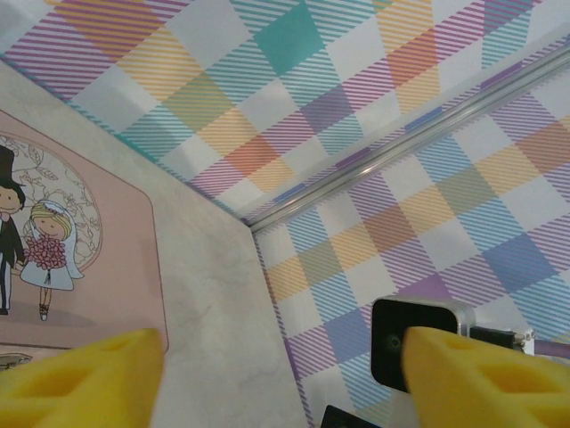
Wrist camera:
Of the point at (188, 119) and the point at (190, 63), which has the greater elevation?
The point at (190, 63).
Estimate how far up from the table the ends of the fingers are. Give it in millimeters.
252mm.
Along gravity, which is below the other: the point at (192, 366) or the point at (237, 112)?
The point at (192, 366).
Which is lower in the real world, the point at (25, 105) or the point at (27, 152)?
The point at (25, 105).
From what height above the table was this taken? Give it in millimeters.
290mm.
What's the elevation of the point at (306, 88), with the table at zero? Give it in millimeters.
282mm.
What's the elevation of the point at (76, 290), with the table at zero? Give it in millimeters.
85mm.
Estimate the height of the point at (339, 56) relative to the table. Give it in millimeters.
355mm.
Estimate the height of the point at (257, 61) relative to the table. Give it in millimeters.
238mm.
